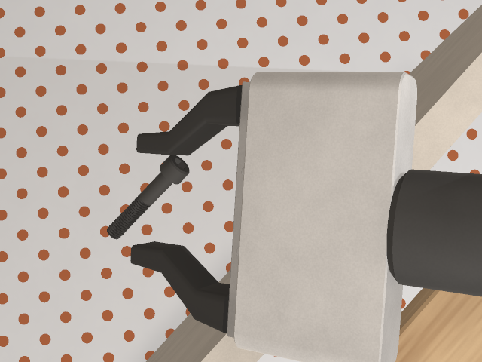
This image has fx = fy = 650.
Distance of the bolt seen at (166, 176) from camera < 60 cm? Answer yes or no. yes
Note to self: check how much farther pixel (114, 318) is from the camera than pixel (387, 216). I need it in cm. 88.0
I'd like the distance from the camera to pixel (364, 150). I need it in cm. 24.8
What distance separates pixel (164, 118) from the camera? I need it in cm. 115.3
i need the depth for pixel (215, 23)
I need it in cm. 116.7
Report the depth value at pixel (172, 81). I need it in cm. 115.8
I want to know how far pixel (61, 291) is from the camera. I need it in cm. 112.9
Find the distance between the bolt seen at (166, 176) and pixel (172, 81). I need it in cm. 88.0
